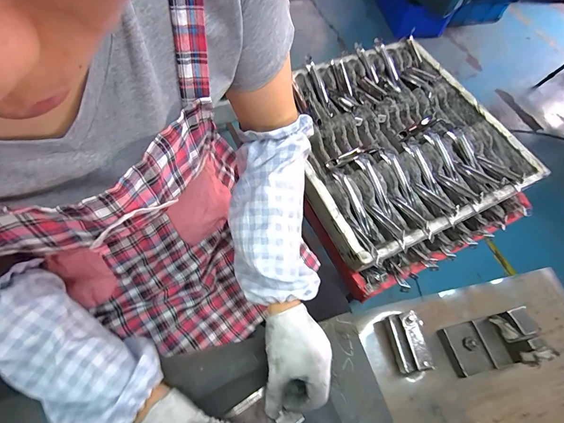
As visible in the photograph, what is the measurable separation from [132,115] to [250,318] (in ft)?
1.29

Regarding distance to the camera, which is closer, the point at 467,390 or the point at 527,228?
the point at 467,390

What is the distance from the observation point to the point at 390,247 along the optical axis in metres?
0.65

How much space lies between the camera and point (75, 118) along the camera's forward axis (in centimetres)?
21.3

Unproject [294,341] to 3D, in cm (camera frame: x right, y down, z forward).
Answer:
(1.4, 15.1, 36.0)

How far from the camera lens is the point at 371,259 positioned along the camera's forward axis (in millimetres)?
625

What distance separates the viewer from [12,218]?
0.23 m

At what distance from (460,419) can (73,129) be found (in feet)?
1.75

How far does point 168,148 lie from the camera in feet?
0.88

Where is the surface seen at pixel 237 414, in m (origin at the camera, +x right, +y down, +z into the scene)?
(-0.053, 0.240, 0.364)

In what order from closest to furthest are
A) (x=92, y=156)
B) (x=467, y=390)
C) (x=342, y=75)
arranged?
(x=92, y=156) → (x=467, y=390) → (x=342, y=75)

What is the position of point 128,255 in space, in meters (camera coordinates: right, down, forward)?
(-0.202, 0.057, 0.403)

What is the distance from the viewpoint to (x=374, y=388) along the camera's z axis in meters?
0.41

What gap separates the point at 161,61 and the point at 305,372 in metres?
0.34

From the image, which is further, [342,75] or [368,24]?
[368,24]

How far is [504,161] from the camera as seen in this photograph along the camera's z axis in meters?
0.82

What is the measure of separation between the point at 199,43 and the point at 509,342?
1.654ft

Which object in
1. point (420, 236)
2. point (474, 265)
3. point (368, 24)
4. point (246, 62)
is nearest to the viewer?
point (246, 62)

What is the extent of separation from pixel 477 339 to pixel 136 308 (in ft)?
1.57

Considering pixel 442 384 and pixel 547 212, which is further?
pixel 547 212

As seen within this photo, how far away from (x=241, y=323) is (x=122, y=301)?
188 mm

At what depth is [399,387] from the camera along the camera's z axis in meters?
0.42

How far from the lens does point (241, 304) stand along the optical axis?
1.747 ft
